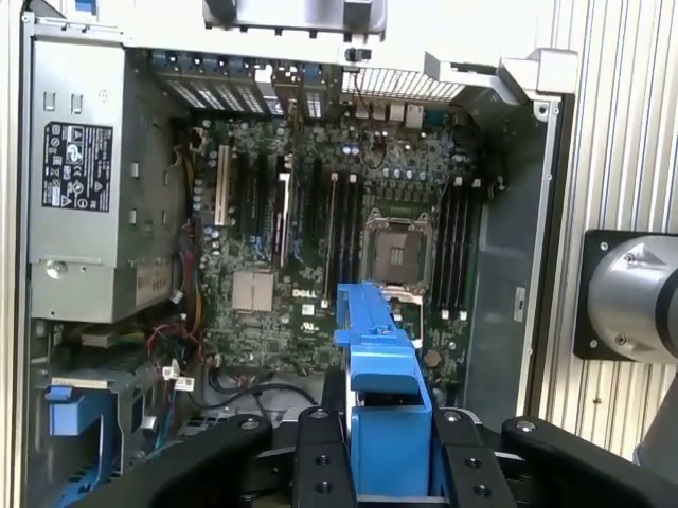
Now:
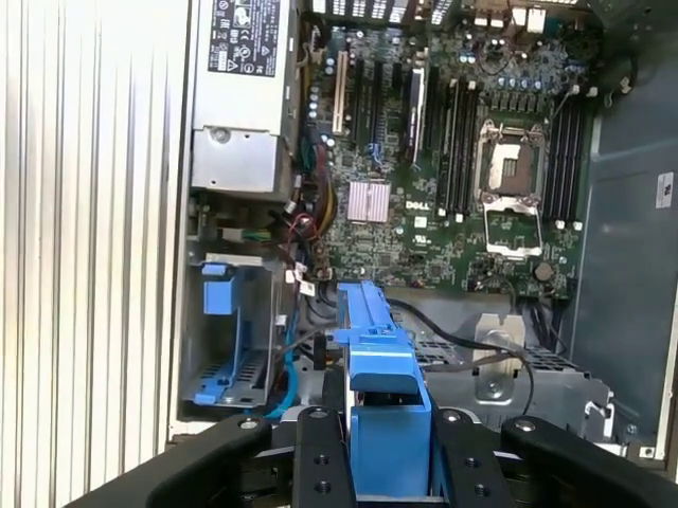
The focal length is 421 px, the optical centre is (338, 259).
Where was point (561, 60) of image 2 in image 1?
[448, 149]
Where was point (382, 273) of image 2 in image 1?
[271, 359]
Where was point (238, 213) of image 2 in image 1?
hidden
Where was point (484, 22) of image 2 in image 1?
[365, 115]
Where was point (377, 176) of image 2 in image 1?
[264, 265]
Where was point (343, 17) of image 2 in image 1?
[225, 111]
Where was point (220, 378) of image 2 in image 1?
[83, 484]
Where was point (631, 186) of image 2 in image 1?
[502, 289]
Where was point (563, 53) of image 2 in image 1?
[449, 142]
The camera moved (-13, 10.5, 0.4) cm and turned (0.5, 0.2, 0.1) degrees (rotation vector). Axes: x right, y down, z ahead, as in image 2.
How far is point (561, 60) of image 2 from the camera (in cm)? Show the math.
Same point in image 1: (448, 149)
Lens distortion: small
With the camera's turn undone = (448, 149) rotated by (-0.5, -0.2, -0.1) degrees = (446, 153)
Disparity in x = 446 − 561 = -115 px
Pixels from centre = 446 − 338 = 108 px
Depth = (focal length × move right − pixels from centre × move ahead) / disparity = (421 × (-13) − 108 × 0.4) / (-115) = (-5473 − 43.2) / (-115) = -5516.2 / (-115) = 48.0 cm
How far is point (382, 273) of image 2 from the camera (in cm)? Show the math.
Same point in image 1: (271, 359)
Lens distortion: small
With the camera's turn undone = (271, 359) rotated by (-0.5, -0.2, -0.1) degrees = (270, 363)
Disparity in x = 270 − 382 = -112 px
Pixels from centre = 270 − 338 = -68 px
Depth = (focal length × move right − pixels from centre × move ahead) / disparity = (421 × (-13) − (-68) × 0.4) / (-112) = (-5473 − (-27.2)) / (-112) = -5445.8 / (-112) = 48.6 cm
